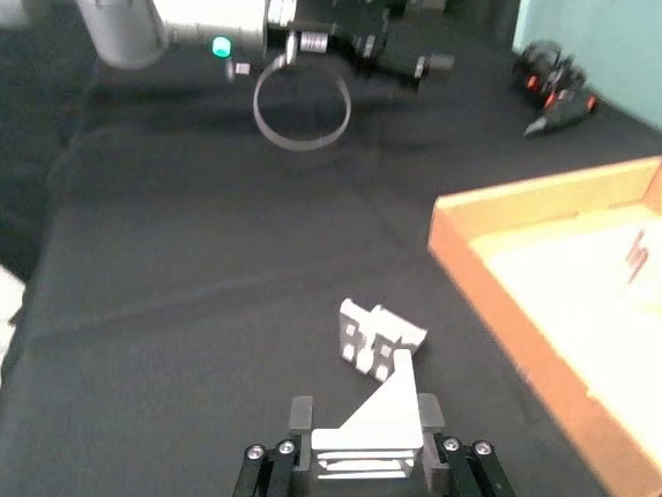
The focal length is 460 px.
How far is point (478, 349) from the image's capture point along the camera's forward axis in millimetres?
265

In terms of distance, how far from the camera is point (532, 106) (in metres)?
0.516

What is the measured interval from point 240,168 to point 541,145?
0.295m

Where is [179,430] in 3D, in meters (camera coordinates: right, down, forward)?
(-0.076, 0.091, 0.225)

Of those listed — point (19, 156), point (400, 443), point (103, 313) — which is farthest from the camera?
point (19, 156)

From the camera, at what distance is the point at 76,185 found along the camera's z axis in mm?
386

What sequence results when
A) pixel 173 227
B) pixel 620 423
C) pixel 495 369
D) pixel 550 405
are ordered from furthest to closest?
pixel 173 227 → pixel 495 369 → pixel 550 405 → pixel 620 423

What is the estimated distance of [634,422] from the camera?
0.756ft

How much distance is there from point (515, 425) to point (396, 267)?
126mm

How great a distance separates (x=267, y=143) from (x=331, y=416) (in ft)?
0.949

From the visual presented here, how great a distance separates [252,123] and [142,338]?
0.918ft

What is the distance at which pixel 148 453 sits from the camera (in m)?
0.217

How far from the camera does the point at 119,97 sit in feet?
1.698

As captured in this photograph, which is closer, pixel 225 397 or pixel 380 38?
pixel 225 397

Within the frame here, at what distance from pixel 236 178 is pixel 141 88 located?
23.7 cm

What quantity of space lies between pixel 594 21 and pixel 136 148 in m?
0.871

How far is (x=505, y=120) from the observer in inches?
19.32

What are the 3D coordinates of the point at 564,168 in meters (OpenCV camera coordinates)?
(0.216, -0.074, 0.419)

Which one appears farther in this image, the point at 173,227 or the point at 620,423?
the point at 173,227

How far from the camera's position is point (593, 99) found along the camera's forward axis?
497 millimetres

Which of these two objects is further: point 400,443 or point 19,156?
point 19,156

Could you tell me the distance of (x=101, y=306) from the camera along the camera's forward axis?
285 millimetres

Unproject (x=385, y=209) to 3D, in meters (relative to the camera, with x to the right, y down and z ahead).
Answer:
(0.044, -0.031, 0.367)
